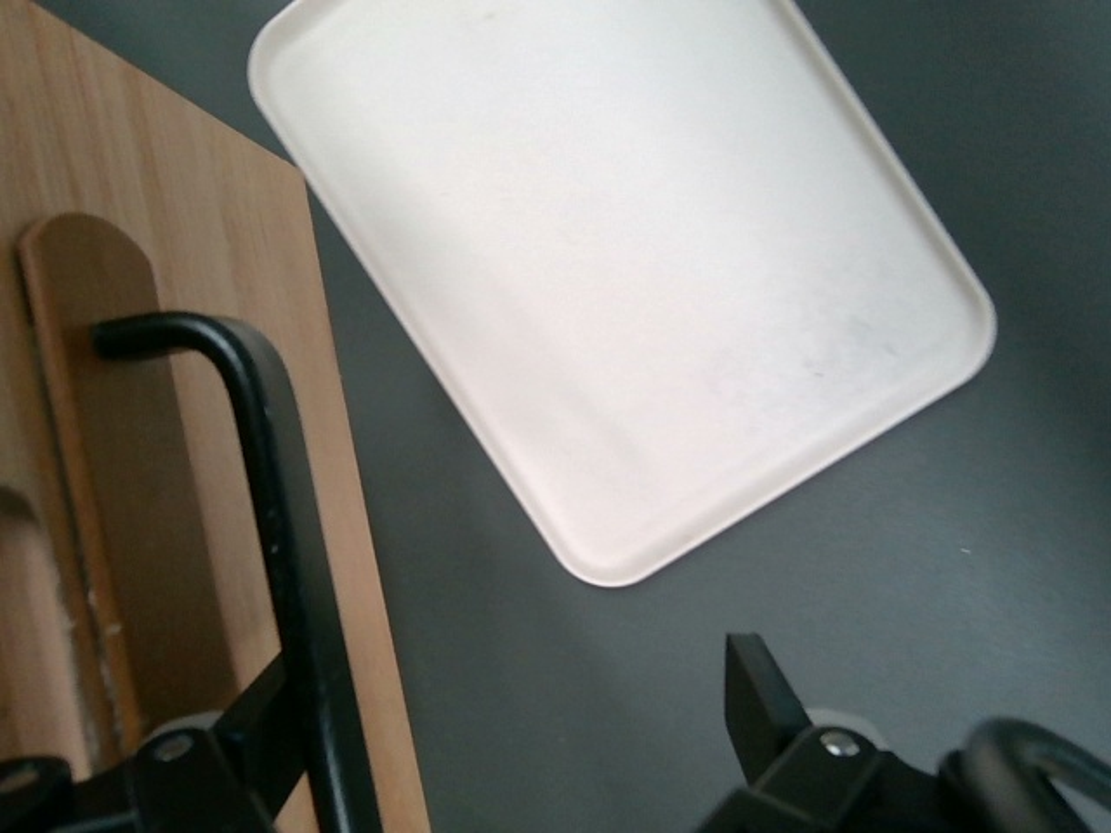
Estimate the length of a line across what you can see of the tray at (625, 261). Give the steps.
Real span ≈ 27.7 cm
Edge pixels: (409, 336), (829, 59)
Apparent span = sqrt((829 - 409)^2 + (336 - 59)^2) = 503 px
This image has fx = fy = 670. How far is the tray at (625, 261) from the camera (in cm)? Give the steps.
Depth = focal length * real span / apparent span = 670 * 27.7 / 503 = 36.9 cm
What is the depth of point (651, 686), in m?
0.40
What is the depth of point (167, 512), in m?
0.14
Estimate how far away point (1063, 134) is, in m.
0.34
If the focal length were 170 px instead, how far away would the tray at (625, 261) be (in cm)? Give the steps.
Depth = focal length * real span / apparent span = 170 * 27.7 / 503 = 9.4 cm
